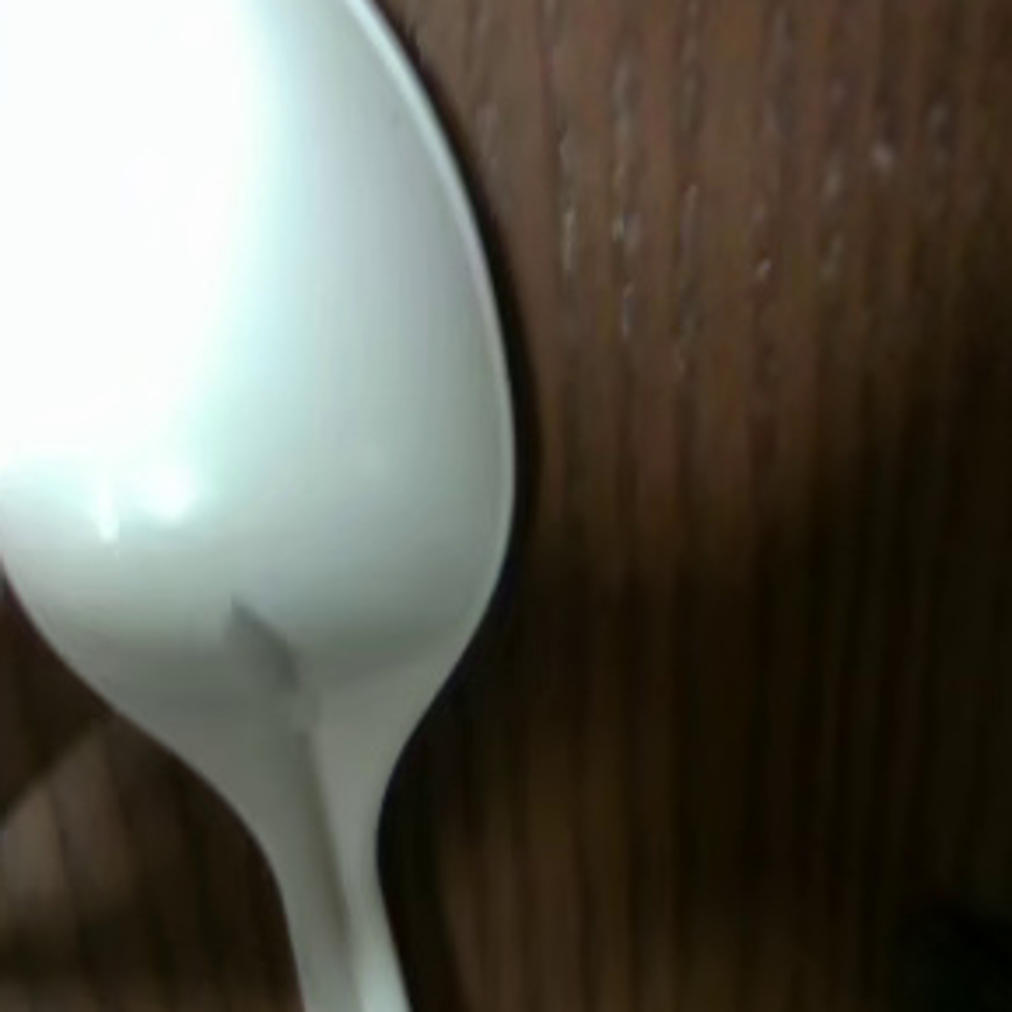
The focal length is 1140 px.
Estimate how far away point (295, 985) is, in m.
0.099
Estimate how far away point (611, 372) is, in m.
0.078
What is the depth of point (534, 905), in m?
0.095
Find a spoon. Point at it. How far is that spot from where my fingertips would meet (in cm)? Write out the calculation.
Where the fingertips would meet: pixel (341, 968), depth: about 9.5 cm
Spoon: pixel (222, 320), depth: about 7.4 cm
Ahead = object depth - fingertip depth = 7.4 - 9.5 = -2.1 cm
Right of the fingertips: about -0.8 cm
Down from the fingertips: about -5.0 cm
Straight-line distance = sqrt(ahead^2 + right^2 + down^2) = sqrt((-2.1)^2 + (-0.8)^2 + (-5.0)^2) = 5.5 cm
